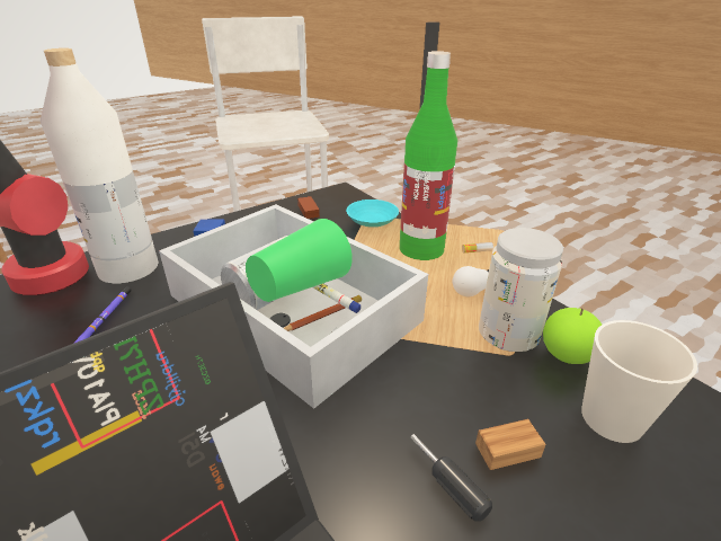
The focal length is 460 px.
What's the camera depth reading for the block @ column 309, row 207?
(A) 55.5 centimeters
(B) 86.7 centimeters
B
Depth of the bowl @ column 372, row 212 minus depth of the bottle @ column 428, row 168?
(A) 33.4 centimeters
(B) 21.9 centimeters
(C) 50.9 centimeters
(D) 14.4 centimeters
B
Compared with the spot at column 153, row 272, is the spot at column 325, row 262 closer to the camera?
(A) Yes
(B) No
A
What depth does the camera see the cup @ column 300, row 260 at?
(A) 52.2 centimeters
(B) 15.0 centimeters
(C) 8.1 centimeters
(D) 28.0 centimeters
A
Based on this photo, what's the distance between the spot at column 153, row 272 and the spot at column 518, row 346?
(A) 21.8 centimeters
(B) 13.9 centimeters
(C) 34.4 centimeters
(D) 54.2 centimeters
D
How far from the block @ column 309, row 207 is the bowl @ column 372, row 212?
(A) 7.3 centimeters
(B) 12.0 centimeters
B
